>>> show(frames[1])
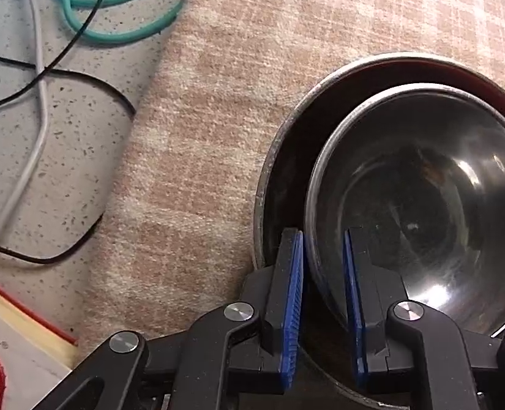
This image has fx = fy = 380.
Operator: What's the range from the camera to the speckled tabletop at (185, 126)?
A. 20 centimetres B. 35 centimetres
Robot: A. 20 centimetres
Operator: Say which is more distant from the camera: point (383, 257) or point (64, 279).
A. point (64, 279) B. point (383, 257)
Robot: A. point (64, 279)
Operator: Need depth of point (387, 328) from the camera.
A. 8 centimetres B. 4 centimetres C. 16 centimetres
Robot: A. 8 centimetres
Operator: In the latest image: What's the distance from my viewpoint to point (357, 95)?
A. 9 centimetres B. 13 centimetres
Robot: B. 13 centimetres
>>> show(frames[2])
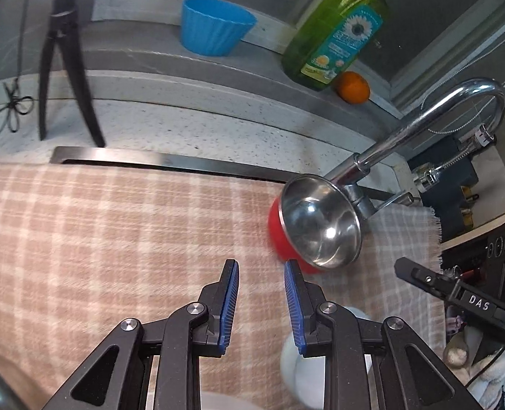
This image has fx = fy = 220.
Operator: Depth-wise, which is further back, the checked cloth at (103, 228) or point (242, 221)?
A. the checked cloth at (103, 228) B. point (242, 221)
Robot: B. point (242, 221)
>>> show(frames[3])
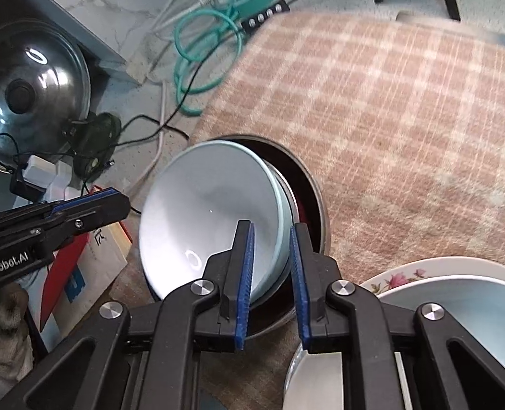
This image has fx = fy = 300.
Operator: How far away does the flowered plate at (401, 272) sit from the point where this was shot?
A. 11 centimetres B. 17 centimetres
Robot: B. 17 centimetres
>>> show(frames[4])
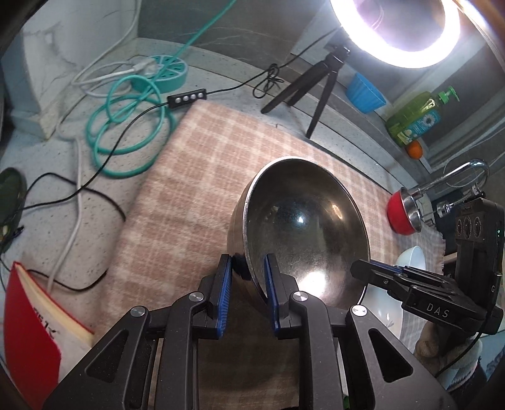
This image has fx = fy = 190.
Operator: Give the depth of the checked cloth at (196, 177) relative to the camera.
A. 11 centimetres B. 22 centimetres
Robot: B. 22 centimetres
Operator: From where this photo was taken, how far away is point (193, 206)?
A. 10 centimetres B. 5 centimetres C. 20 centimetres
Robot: C. 20 centimetres
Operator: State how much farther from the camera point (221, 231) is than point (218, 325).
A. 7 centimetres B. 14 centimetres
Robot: B. 14 centimetres
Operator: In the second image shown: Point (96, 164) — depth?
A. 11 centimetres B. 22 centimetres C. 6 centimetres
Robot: B. 22 centimetres
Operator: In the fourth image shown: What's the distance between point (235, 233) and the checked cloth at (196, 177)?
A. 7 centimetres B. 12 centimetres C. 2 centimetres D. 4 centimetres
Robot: B. 12 centimetres
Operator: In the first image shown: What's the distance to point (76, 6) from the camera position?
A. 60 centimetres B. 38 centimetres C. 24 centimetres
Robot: C. 24 centimetres
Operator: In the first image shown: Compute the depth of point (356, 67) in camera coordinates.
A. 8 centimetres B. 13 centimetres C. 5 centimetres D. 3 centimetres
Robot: B. 13 centimetres
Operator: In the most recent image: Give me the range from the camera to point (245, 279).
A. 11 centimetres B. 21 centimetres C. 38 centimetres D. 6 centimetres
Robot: A. 11 centimetres
